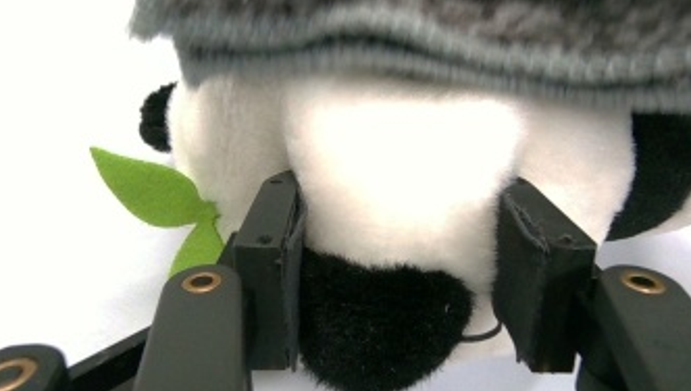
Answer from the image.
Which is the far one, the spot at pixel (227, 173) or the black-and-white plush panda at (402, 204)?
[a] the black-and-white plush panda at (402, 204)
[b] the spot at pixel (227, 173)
b
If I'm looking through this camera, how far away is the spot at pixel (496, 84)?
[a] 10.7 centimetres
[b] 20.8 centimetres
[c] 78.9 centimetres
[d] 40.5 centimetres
a
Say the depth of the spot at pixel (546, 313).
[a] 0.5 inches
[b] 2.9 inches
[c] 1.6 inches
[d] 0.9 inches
b
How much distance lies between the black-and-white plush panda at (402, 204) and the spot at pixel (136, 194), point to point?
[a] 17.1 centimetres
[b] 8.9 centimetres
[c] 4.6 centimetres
b
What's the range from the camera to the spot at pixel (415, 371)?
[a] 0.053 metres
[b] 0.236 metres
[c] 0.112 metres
c
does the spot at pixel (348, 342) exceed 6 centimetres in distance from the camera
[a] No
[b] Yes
b
